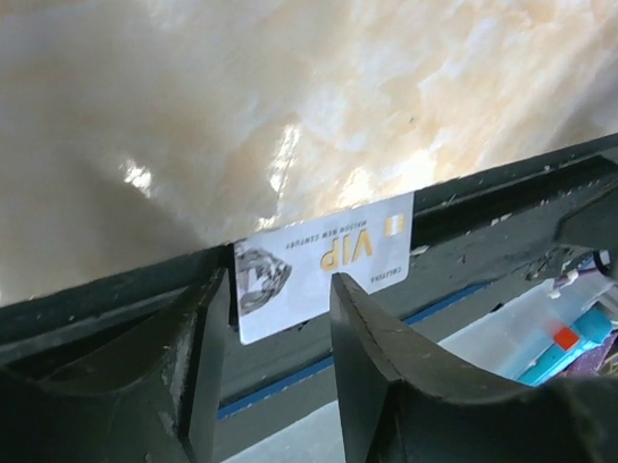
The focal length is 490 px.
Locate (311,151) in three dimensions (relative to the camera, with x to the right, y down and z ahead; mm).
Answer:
(1, -21, 130)

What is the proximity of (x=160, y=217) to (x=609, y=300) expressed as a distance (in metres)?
0.799

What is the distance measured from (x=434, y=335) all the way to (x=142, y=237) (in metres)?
0.243

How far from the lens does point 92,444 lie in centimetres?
4.9

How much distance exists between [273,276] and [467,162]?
0.283 feet

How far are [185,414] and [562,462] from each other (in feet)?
0.198

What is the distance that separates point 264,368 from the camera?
0.683 feet

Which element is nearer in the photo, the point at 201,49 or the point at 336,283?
the point at 201,49

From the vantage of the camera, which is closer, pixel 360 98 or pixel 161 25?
pixel 161 25

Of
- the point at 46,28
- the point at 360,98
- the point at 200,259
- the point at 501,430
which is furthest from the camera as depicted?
the point at 200,259

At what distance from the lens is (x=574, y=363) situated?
0.862 metres

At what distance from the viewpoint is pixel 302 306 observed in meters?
0.185

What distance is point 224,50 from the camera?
0.305ft

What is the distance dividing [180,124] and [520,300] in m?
0.389

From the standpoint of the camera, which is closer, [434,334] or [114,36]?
[114,36]

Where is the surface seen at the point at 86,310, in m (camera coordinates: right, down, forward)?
(-0.061, 0.022, 0.131)

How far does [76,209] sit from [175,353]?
0.040 metres

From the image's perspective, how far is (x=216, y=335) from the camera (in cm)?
12.1

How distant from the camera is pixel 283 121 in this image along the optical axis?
11.6 cm

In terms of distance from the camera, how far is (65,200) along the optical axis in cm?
9.5

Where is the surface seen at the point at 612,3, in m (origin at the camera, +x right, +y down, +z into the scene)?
(0.104, -0.079, 0.172)

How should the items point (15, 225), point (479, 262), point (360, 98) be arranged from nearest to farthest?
point (15, 225), point (360, 98), point (479, 262)

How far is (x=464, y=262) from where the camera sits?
26.5 cm
